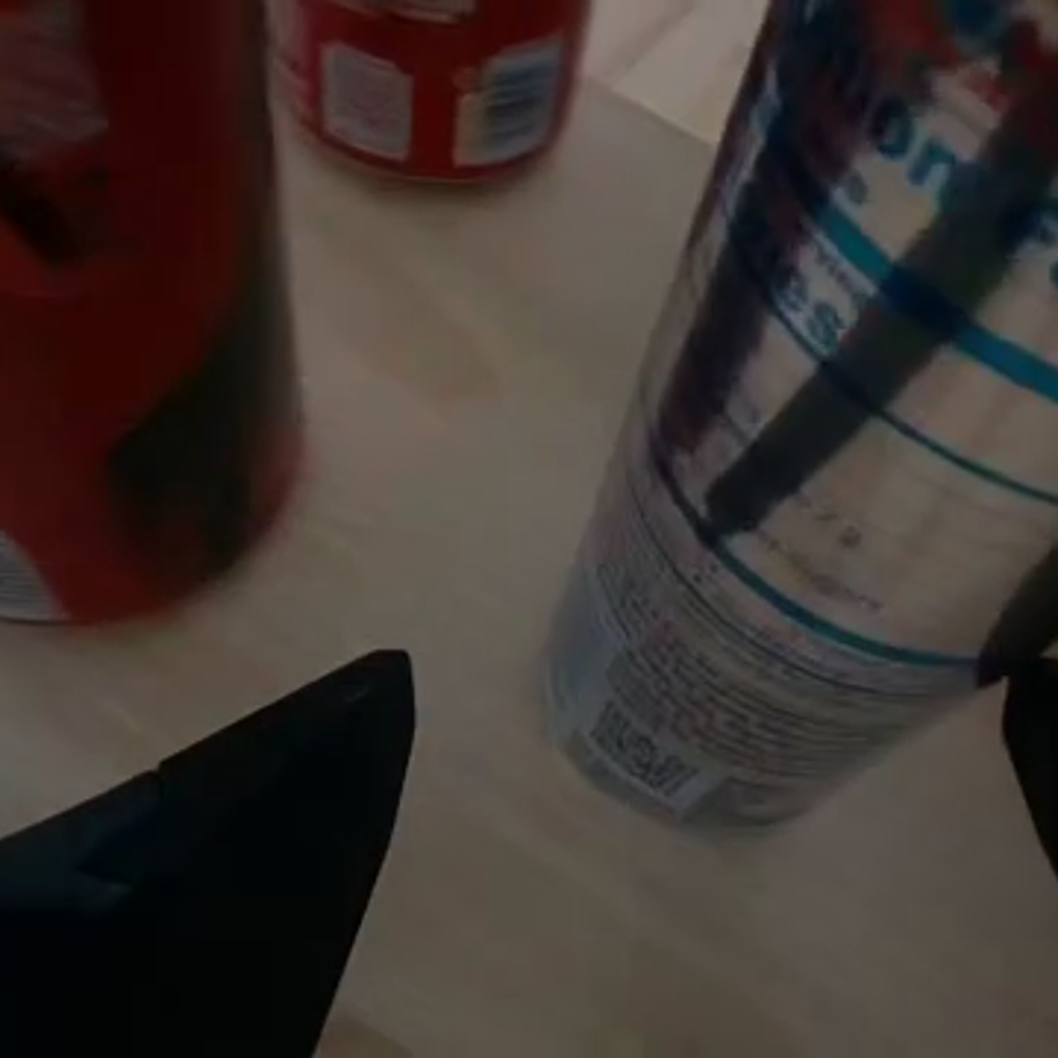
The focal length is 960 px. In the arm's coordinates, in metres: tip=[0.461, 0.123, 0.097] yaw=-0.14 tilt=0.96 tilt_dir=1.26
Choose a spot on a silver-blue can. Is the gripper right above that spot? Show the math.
Silver-blue can: at (921, 383)
Spot straight below the gripper: (721, 703)
Error right in the image ≈ -0.002 m
Error up in the image ≈ 0.001 m
Image right, in the arm's axes = (cos(yaw), sin(yaw)) = (cos(-0.14), sin(-0.14)) = (0.990, -0.140)
Image up, in the arm's axes = (-sin(yaw), cos(yaw)) = (0.140, 0.990)
Move = error right × image right + error up × image up = -0.002 × (0.990, -0.140) + 0.001 × (0.140, 0.990) = (-0.002, 0.001) m
Goal = tip + move = (0.461, 0.123) + (-0.002, 0.001) = (0.459, 0.124) m
Length of the move = √((-0.002)² + 0.001²) = 0.002 m
Lined up (within 0.02 m)? 0.002 < 0.02, so yes
